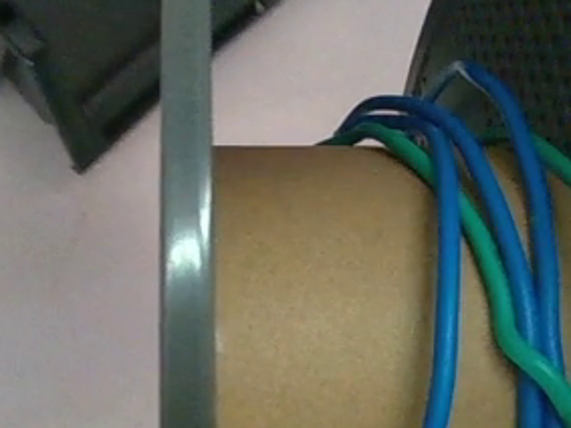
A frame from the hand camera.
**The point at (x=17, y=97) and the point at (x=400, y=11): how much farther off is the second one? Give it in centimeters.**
8.4 centimetres more distance.

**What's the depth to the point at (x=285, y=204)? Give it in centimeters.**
Estimated at 12.0 centimetres.

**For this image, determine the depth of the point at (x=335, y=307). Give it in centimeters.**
It's 11.2 centimetres away.

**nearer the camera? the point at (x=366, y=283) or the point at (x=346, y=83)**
The point at (x=366, y=283) is nearer.

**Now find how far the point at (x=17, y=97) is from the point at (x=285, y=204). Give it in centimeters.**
I'd say 23.5 centimetres.

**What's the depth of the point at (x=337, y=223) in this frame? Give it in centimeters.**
Close to 12.0 centimetres.

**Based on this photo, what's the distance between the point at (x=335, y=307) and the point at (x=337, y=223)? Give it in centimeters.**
I'd say 1.4 centimetres.

